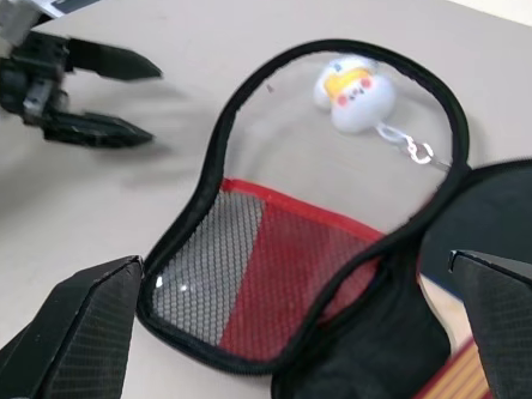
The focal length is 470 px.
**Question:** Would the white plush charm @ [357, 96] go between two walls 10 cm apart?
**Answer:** Yes

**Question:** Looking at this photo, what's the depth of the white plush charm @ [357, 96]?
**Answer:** 36.3 cm from the camera.

